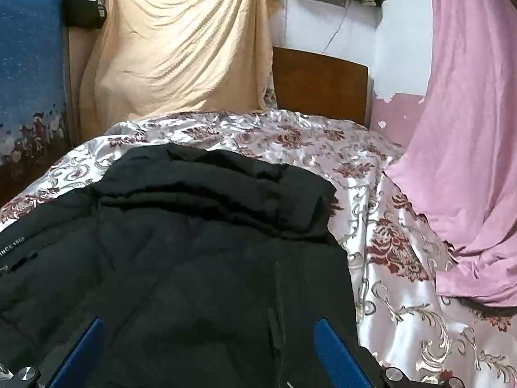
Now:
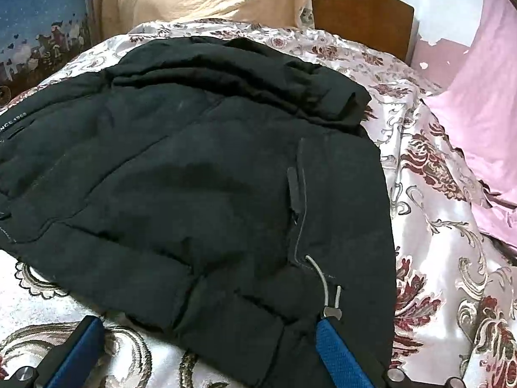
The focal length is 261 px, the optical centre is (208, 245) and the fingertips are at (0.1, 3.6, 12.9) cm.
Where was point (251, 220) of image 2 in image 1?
[244, 365]
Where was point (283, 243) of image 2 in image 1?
[270, 377]
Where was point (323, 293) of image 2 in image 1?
out of view
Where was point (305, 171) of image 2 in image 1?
[283, 306]
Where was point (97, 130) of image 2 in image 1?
[100, 275]
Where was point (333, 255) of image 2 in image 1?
[309, 373]
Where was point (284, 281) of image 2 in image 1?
out of view
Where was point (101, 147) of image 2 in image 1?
[109, 296]
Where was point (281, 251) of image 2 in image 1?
[269, 385]
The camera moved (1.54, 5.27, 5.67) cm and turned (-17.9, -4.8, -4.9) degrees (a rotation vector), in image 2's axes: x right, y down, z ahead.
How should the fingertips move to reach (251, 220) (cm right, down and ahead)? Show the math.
Match in image 1: (244, 365)
Lens distortion: too large to triangulate
Depth by eye ~ 16.3 cm
Right of the camera = (x - centre x) * depth / focal length = (251 - 208) * 16.3 / 261 = 2.7 cm
Down from the camera = (y - centre y) * depth / focal length = (220 - 245) * 16.3 / 261 = -1.6 cm
From the fingertips = (right, down, depth) - fingertips = (2.7, -1.6, 16.3) - (0.1, 3.6, 12.9) = (2.6, -5.2, 3.4) cm
Is that point where the fingertips would close? no
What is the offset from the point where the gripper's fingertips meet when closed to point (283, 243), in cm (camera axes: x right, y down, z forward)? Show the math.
Match in image 1: (270, 377)
Lens distortion: too large to triangulate
Depth by eye ~ 16.3 cm
Right of the camera ~ 4.9 cm
Down from the camera ~ -0.1 cm
From the fingertips = (right, down, depth) - fingertips = (4.9, -0.1, 16.3) - (0.1, 3.6, 12.9) = (4.8, -3.7, 3.4) cm
Is that point where the fingertips would close? no
